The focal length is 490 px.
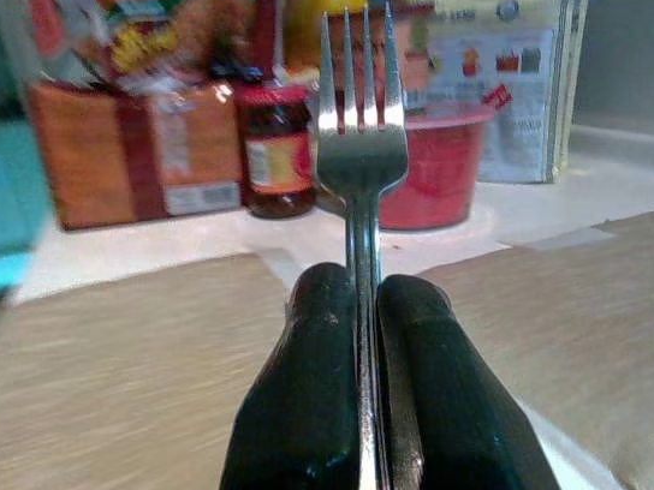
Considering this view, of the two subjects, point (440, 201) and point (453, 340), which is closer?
point (453, 340)

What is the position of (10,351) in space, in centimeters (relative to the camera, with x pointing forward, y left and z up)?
(24.3, 16.2, -5.4)

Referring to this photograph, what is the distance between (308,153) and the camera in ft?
1.346

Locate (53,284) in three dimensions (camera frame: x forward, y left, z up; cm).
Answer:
(31.9, 18.2, -2.6)

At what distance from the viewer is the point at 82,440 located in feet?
0.594

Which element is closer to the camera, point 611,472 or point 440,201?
point 611,472

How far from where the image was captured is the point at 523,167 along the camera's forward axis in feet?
1.530

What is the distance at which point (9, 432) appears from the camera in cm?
18.6

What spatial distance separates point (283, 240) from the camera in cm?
37.4

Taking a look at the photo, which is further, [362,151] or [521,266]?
[521,266]

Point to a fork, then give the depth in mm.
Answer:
(360,175), 122 mm

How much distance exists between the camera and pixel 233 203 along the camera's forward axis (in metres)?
0.447

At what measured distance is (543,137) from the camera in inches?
17.64

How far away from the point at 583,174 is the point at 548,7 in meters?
0.172

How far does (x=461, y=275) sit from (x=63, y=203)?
1.081ft

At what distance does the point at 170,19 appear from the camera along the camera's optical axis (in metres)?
0.388

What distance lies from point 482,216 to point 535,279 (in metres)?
0.120

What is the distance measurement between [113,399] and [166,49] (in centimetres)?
29.8
